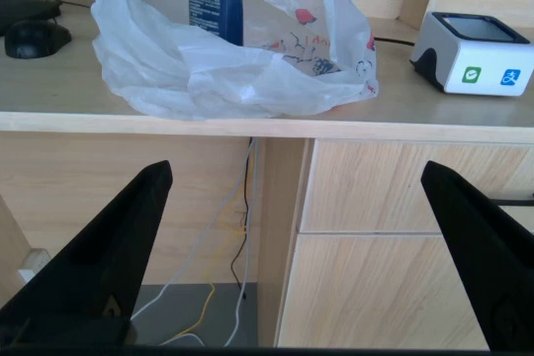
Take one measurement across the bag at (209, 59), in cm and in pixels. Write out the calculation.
Physical span: about 28.4 cm
Edge pixels: (99, 59), (375, 59)
Span in the image = 375 - 99 = 276 px
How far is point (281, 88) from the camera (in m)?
0.222
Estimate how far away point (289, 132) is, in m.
0.291
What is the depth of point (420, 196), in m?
0.342
